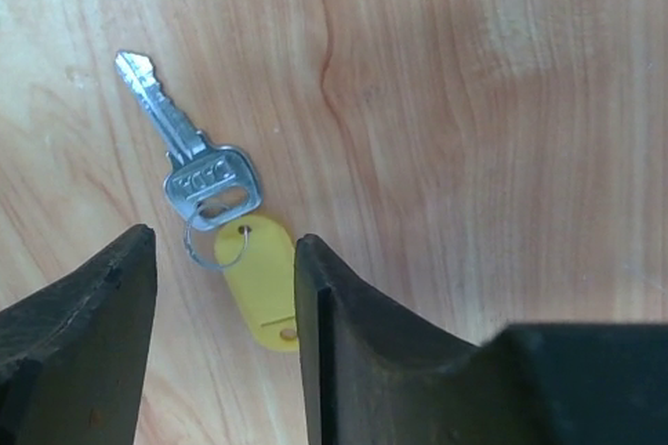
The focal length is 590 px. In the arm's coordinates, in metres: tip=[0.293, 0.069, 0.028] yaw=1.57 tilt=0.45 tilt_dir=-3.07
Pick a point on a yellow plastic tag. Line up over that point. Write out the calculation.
Yellow plastic tag: at (257, 285)
Going straight down, the gripper lands at: (227, 213)
Error right in the picture ~ 0.008 m
Error up in the picture ~ -0.024 m
Picture right, in the arm's axes = (cos(yaw), sin(yaw)) = (cos(1.57), sin(1.57)) = (0.001, 1.000)
Picture up, in the arm's axes = (-sin(yaw), cos(yaw)) = (-1.000, 0.001)
Move = error right * picture right + error up * picture up = 0.008 * (0.001, 1.000) + (-0.024) * (-1.000, 0.001) = (0.024, 0.008) m
Target = tip + move = (0.293, 0.069) + (0.024, 0.008) = (0.317, 0.077) m
Distance to move = sqrt(0.024**2 + 0.008**2) = 0.025 m
Lined up to begin with (within 0.02 m)? 0.025 >= 0.02, so no
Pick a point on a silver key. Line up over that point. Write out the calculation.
Silver key: at (200, 155)
Going straight down, the gripper lands at: (227, 213)
Error right in the picture ~ -0.007 m
Error up in the picture ~ 0.017 m
Picture right, in the arm's axes = (cos(yaw), sin(yaw)) = (cos(1.57), sin(1.57)) = (0.001, 1.000)
Picture up, in the arm's axes = (-sin(yaw), cos(yaw)) = (-1.000, 0.001)
Move = error right * picture right + error up * picture up = -0.007 * (0.001, 1.000) + 0.017 * (-1.000, 0.001) = (-0.017, -0.007) m
Target = tip + move = (0.293, 0.069) + (-0.017, -0.007) = (0.276, 0.062) m
Distance to move = sqrt((-0.017)**2 + (-0.007)**2) = 0.018 m
Lined up to begin with (within 0.02 m)? 0.018 < 0.02, so yes
